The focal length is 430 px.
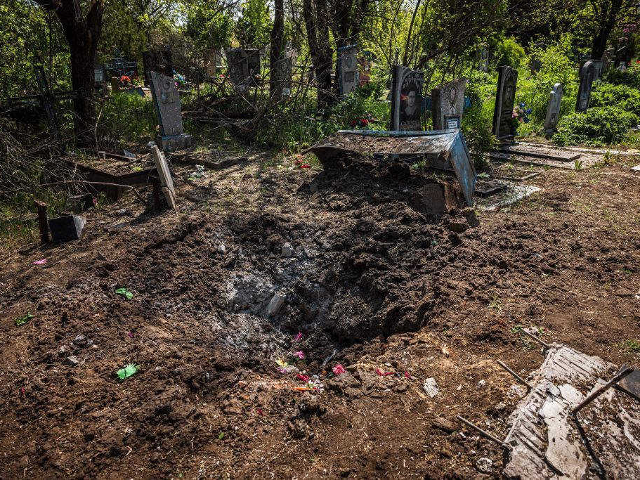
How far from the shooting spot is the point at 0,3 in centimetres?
867

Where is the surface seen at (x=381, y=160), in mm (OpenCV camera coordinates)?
(915, -1185, 6396)

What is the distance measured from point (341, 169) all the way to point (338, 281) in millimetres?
2530

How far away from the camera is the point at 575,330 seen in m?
3.16

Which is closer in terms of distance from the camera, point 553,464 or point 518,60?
point 553,464

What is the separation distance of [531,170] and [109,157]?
320 inches

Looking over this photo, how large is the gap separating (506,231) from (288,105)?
23.1 feet

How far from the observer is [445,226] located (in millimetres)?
4723

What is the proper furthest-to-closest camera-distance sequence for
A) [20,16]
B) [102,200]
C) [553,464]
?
1. [20,16]
2. [102,200]
3. [553,464]

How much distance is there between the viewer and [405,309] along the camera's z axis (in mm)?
3720

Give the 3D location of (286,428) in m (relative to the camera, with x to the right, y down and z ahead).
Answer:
(-0.21, 1.19, 2.72)

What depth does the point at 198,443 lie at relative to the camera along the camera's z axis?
2.63 meters

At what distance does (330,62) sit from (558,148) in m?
6.10

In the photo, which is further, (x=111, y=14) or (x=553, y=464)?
(x=111, y=14)

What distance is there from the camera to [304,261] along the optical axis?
472cm

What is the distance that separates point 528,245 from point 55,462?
4.38 meters

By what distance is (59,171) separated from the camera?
7.02 metres

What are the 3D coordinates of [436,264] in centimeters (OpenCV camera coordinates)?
(113, 24, 415)

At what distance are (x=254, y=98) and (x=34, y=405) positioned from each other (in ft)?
29.8

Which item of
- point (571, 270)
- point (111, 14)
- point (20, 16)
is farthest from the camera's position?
point (111, 14)

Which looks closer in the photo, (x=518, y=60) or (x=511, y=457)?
(x=511, y=457)

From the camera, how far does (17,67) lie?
9055mm

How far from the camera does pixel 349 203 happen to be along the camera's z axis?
5.57m
